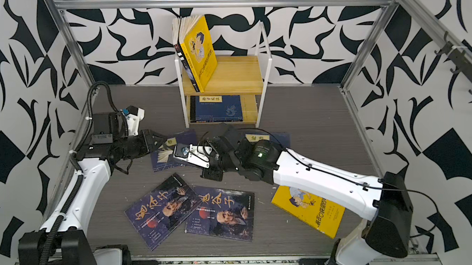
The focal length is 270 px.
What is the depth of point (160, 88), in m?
1.255
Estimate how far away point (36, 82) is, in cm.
88.6
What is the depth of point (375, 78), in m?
1.077
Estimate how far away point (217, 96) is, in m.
1.103
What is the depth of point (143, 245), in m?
0.800
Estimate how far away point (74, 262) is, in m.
0.406
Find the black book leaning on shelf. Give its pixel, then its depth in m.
(178, 47), 0.785 m
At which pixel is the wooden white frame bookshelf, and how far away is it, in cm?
(235, 91), 94.2 cm
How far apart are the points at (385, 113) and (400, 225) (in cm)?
71.1
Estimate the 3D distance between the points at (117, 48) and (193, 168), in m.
0.602
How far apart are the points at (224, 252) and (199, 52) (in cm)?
62.9
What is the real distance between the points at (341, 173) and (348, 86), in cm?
92.1
